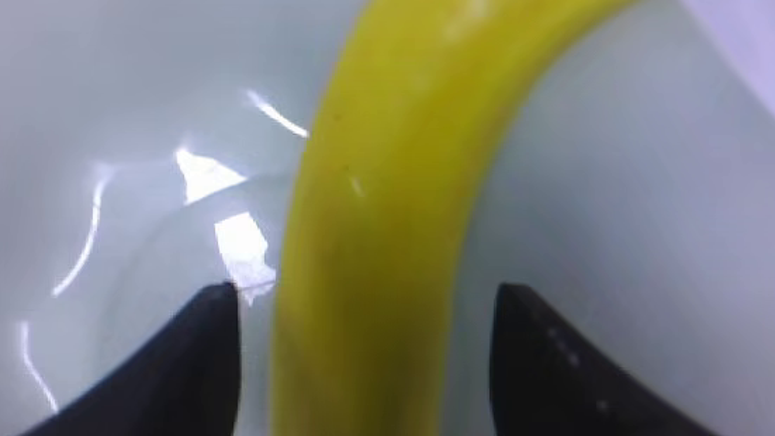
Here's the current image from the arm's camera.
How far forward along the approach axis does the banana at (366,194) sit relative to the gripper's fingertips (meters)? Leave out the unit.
0.042
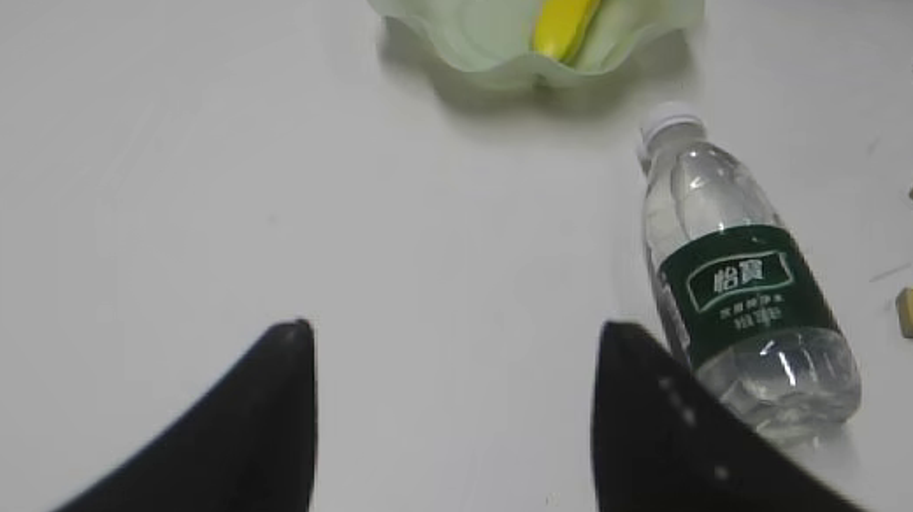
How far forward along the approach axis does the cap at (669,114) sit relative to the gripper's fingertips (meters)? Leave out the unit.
0.334
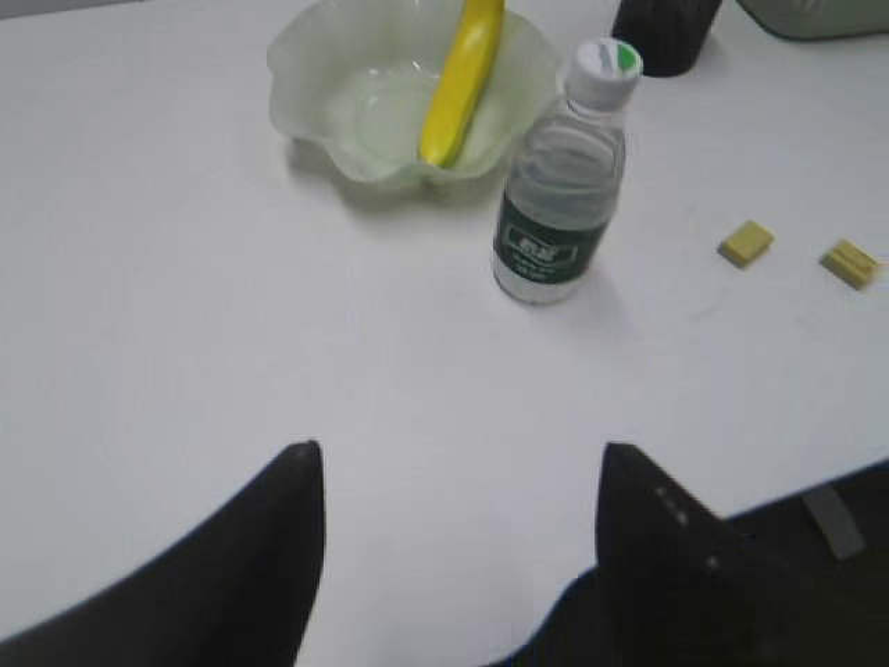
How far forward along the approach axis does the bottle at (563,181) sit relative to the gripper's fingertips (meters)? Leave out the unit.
0.252
